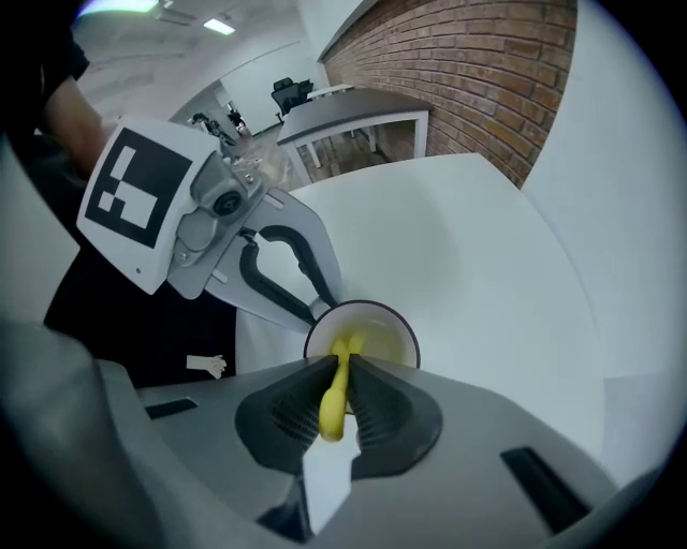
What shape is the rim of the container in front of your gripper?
The rim is round.
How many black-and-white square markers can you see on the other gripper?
There is one marker.
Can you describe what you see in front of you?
My gripper holds a yellow object at a pale, dark-rimmed cup on a white table, with another gripper beside the cup and a desk, an office chair and a brick wall in the background.
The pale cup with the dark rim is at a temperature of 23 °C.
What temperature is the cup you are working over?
23 °C
How far is pixel (362, 291) from where the picture was taken?
223 mm
What's the depth to the cup at (364, 330)?
142 mm
From the camera, how far is pixel (446, 344)?
171 mm
